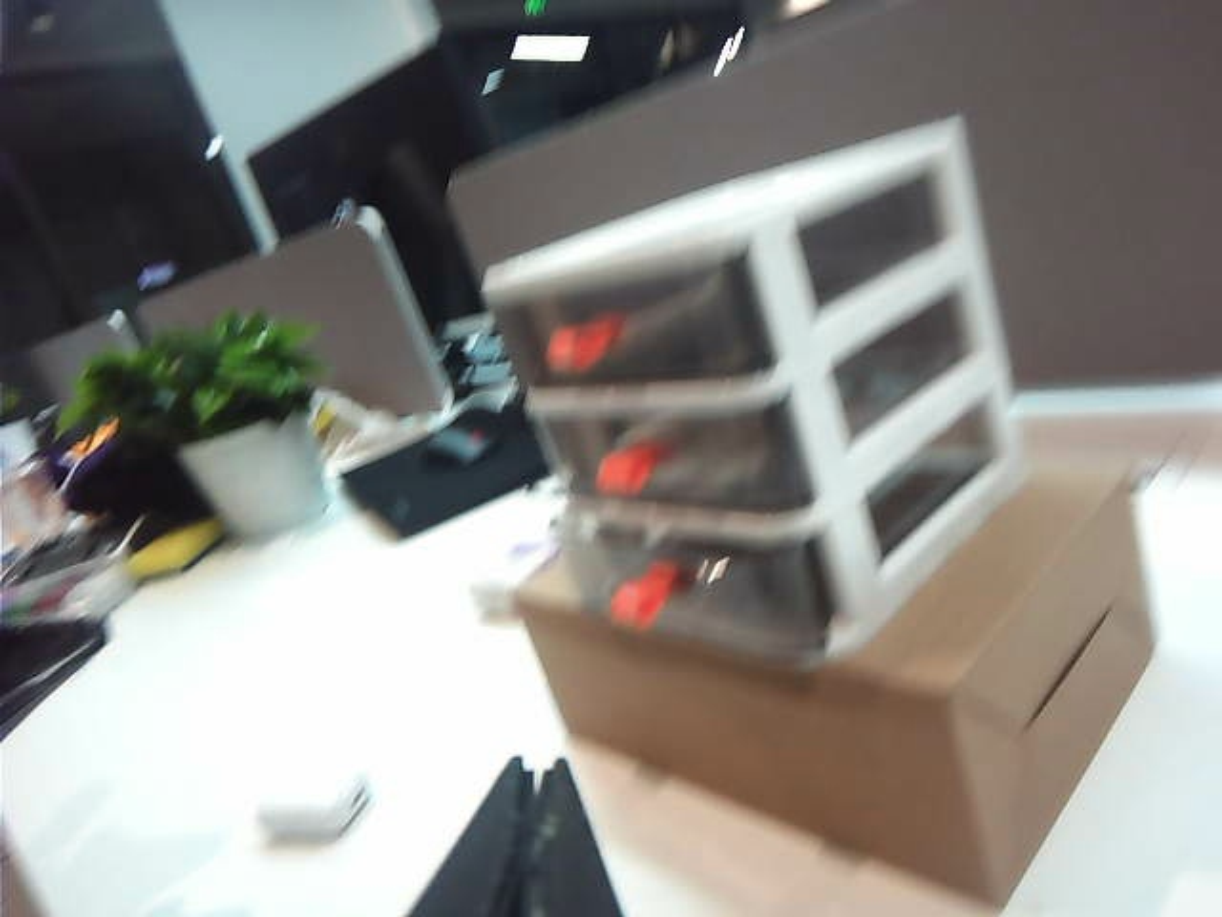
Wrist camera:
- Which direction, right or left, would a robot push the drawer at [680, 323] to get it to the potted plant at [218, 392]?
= left
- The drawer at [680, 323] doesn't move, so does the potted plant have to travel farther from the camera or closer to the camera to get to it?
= closer
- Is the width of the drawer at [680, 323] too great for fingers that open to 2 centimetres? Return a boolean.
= true
